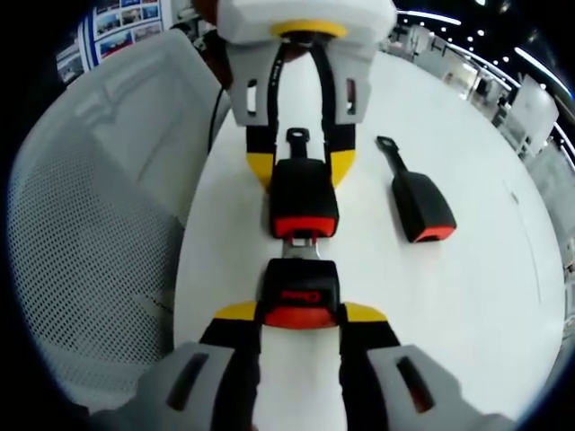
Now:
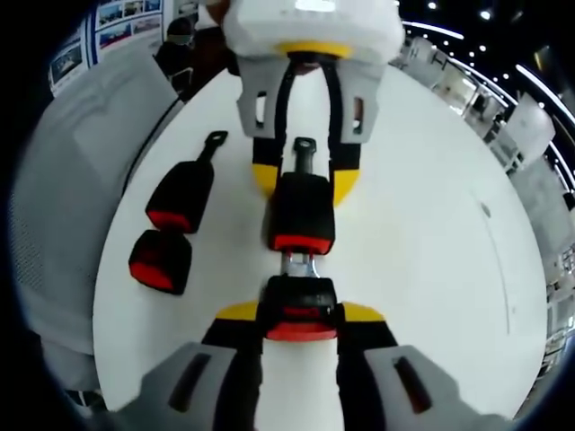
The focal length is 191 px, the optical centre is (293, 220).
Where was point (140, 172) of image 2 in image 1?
[211, 171]
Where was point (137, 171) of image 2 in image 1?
[204, 169]
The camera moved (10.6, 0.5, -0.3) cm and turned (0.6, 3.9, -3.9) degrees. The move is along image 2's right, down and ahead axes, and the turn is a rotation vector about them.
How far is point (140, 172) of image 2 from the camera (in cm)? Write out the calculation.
Match in image 1: (211, 171)
Lens distortion: too large to triangulate
Depth by eye ≈ 18.7 cm
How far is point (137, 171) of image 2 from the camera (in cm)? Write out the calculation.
Match in image 1: (204, 169)
Lens distortion: too large to triangulate
Depth by eye ≈ 18.8 cm
